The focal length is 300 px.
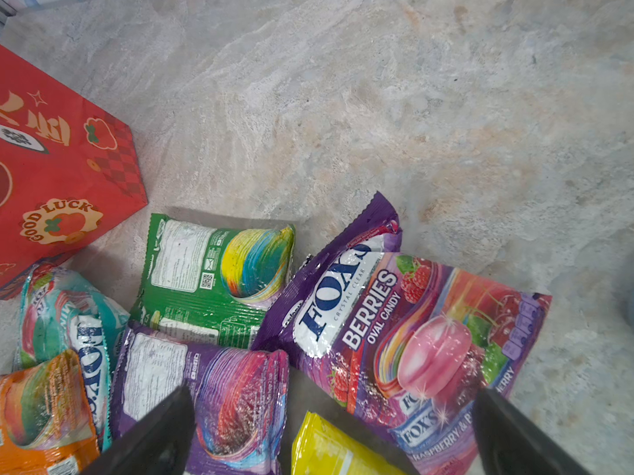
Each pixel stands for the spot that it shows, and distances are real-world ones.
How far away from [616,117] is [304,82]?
10.14 inches

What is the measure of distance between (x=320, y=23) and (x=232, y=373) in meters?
0.323

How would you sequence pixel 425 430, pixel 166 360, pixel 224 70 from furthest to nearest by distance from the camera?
pixel 224 70, pixel 166 360, pixel 425 430

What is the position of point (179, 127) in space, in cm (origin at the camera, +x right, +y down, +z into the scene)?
(-15.3, -11.6, 34.3)

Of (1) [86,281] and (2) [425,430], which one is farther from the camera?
(1) [86,281]

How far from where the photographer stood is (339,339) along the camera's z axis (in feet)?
0.623

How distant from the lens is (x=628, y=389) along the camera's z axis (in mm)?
167

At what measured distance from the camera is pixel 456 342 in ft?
0.575

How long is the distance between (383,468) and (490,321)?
0.348ft

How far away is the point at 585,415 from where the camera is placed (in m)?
0.171

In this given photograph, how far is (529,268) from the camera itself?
0.650 feet

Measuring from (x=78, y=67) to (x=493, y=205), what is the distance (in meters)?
0.557

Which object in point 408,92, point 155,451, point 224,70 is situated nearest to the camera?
point 155,451

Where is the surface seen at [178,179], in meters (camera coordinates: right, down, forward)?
(-0.146, -0.058, 0.326)

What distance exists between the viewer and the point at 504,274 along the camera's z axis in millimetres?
202

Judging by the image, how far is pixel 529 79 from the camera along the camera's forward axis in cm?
22.6

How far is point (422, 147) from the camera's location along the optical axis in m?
0.244

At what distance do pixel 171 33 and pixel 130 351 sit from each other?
0.361 meters

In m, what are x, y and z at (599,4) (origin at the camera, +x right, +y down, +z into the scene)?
(0.225, -0.174, 0.221)

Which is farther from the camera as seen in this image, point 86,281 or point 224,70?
point 224,70

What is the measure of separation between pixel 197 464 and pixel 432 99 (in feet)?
0.894

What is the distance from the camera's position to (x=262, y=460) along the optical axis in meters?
0.196
